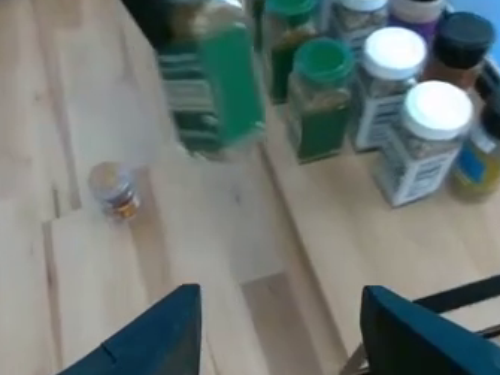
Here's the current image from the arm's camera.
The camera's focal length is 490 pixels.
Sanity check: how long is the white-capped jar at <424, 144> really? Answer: I'd say 0.107 metres.
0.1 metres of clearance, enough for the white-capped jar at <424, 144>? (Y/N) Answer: Y
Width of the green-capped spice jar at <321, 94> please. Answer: Close to 0.051 metres.
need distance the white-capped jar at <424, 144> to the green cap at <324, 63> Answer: Around 0.096 metres.
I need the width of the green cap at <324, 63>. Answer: Roughly 0.044 metres.
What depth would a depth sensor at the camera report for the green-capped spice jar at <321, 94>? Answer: Its depth is about 0.372 metres.
